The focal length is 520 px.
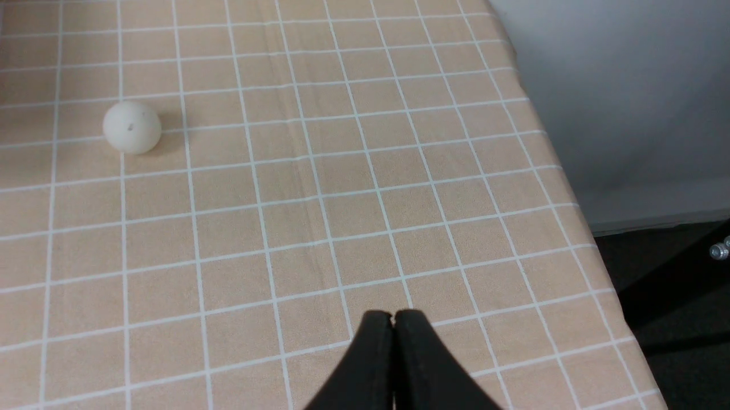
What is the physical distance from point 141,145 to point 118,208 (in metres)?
0.049

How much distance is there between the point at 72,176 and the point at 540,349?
1.199ft

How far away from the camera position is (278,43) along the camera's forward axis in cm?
48.3

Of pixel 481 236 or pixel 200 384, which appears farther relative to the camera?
pixel 481 236

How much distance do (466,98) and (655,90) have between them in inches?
18.21

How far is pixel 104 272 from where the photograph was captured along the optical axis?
13.91 inches

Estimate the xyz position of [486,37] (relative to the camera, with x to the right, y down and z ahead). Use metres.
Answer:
(0.113, -0.182, 0.533)

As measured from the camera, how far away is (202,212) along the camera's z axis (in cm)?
38.6

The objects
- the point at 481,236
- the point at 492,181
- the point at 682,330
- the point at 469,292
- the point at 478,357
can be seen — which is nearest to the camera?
the point at 478,357

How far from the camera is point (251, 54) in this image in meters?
0.472

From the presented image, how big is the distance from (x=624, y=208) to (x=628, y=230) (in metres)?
0.139

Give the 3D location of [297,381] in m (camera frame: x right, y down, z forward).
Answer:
(-0.051, 0.109, 0.338)

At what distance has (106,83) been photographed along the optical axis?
43.0 cm

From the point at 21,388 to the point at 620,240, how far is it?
1.300 meters

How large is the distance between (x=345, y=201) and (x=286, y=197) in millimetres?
47

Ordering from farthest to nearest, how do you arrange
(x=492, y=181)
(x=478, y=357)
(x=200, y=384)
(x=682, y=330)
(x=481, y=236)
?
(x=682, y=330) > (x=492, y=181) > (x=481, y=236) > (x=478, y=357) > (x=200, y=384)

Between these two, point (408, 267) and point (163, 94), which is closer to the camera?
point (408, 267)

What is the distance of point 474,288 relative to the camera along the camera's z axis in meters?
0.389

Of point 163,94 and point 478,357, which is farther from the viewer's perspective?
point 163,94

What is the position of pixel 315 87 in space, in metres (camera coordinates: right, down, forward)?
(-0.054, -0.113, 0.463)

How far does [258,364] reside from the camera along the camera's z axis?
1.112 feet

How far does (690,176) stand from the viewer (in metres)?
1.064

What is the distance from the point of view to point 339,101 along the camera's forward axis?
46.0 centimetres
